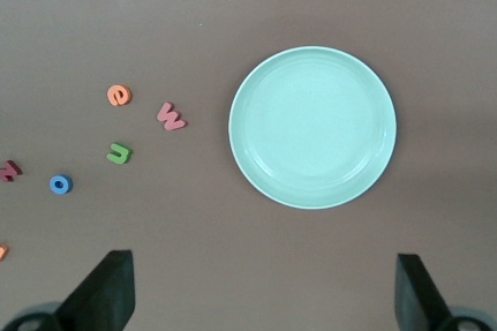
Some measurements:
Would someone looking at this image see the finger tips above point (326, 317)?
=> yes
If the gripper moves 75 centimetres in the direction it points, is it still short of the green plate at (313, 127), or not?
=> no
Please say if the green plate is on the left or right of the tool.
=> right
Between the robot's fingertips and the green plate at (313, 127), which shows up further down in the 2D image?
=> the robot's fingertips
